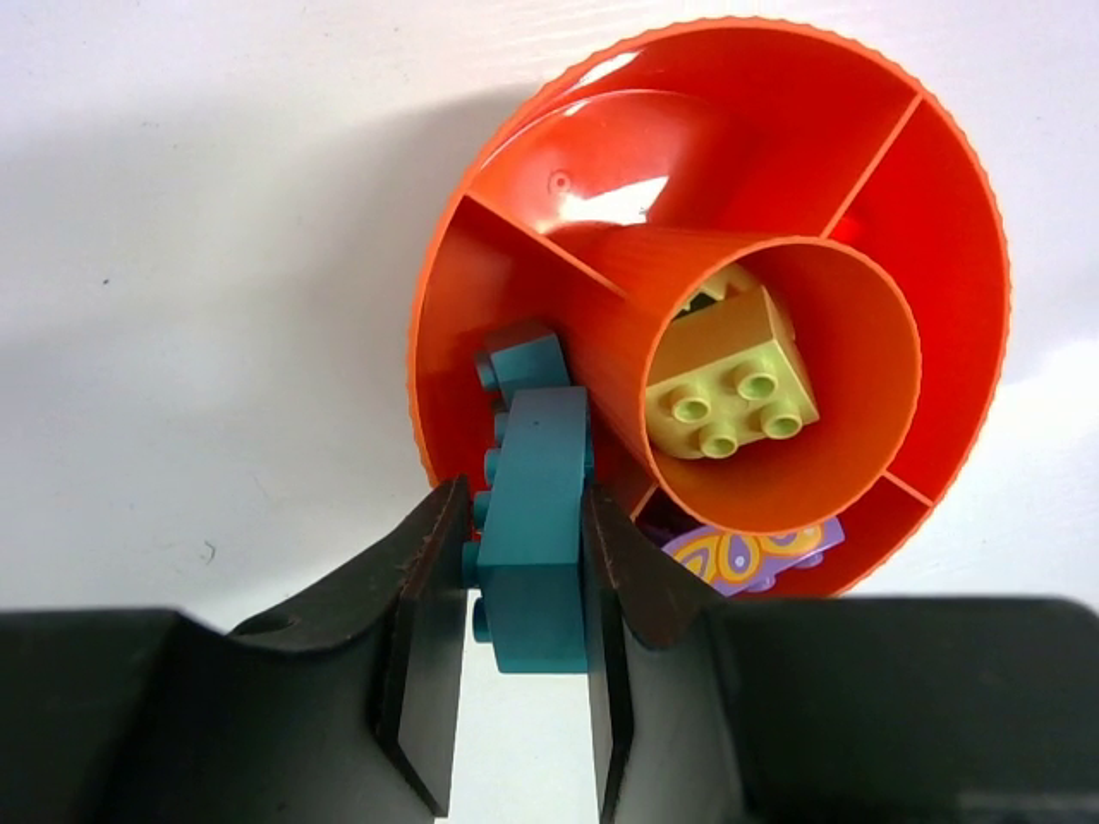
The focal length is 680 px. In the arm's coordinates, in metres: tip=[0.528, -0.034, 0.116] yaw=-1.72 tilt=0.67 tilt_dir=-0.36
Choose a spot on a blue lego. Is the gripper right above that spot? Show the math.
Blue lego: pixel (528, 557)
Going straight down, the gripper lands at: (525, 496)
Gap right in the picture ≈ -0.004 m
Gap up in the picture ≈ -0.001 m
Picture right, in the arm's axes = (cos(yaw), sin(yaw)) = (cos(-1.72), sin(-1.72)) = (-0.149, -0.989)
Picture up, in the arm's axes = (-sin(yaw), cos(yaw)) = (0.989, -0.149)
Move = gap right × picture right + gap up × picture up = -0.004 × (-0.149, -0.989) + (-0.001) × (0.989, -0.149) = (0.000, 0.004) m
Target = tip + move = (0.528, -0.034) + (0.000, 0.004) = (0.528, -0.030) m
Length of the move = √(0.000² + 0.004²) = 0.004 m
Lined up (within 0.02 m)? 0.004 < 0.02, so yes
